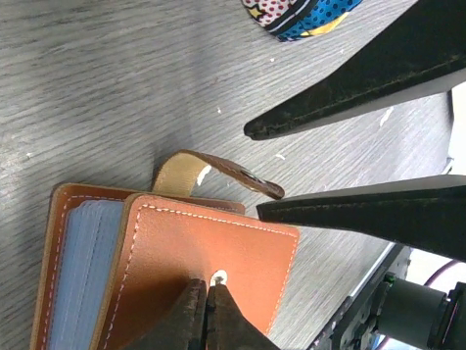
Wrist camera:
Euclidean distance to the brown card holder near (188, 237) from fingertips: 2 cm.
